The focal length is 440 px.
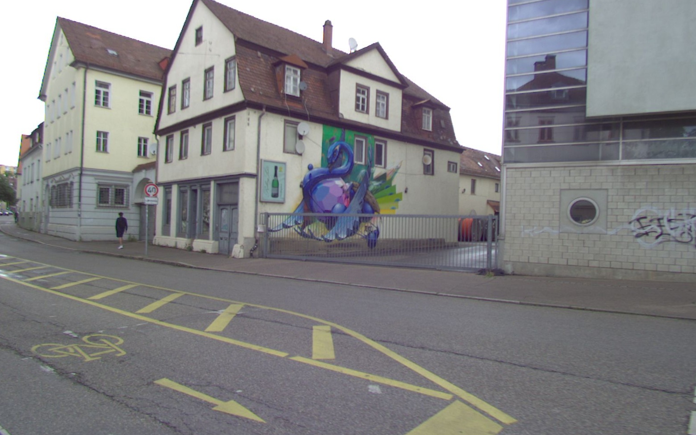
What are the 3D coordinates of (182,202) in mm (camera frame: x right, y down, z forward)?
(-9193, -803, 24436)

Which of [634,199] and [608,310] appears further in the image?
[634,199]

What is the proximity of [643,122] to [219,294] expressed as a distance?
523 inches

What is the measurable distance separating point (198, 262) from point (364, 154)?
10.5 meters

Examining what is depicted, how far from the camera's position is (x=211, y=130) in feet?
71.3

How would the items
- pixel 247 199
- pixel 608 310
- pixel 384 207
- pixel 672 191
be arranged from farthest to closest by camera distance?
pixel 384 207 > pixel 247 199 > pixel 672 191 > pixel 608 310

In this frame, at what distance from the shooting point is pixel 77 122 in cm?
2787

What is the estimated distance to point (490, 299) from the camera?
10.5m

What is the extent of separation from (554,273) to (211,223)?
1514 centimetres

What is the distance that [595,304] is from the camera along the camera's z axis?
962 cm

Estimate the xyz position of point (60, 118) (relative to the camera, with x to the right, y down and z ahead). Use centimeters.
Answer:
(-2116, -712, 3238)

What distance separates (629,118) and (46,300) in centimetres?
1635

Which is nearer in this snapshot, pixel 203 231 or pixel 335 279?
pixel 335 279

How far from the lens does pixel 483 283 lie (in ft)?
43.5

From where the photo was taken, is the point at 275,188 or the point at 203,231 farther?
the point at 203,231

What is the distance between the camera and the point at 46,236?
3375 cm

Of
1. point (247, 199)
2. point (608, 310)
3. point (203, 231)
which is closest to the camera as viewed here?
point (608, 310)

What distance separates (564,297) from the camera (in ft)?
34.6

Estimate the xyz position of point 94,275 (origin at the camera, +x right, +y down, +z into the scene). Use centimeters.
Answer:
(-805, 178, 1398)

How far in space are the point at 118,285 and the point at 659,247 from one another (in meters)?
15.4

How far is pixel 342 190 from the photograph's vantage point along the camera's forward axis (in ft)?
75.5

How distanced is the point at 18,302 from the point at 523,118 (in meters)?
17.0

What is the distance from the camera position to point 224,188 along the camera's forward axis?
836 inches
